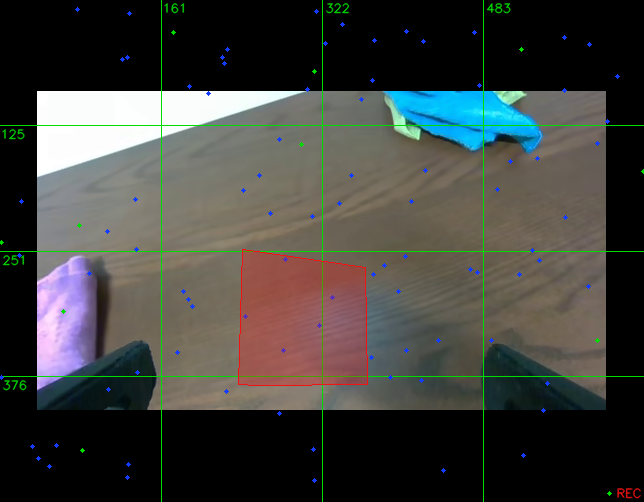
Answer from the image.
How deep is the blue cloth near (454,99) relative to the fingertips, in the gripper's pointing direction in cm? Roughly 39.5 centimetres.
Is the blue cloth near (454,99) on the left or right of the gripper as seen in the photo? Right.
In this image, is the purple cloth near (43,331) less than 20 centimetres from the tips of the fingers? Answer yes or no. No.
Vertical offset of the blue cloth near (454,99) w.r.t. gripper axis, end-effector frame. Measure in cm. Up by 6.0 centimetres.
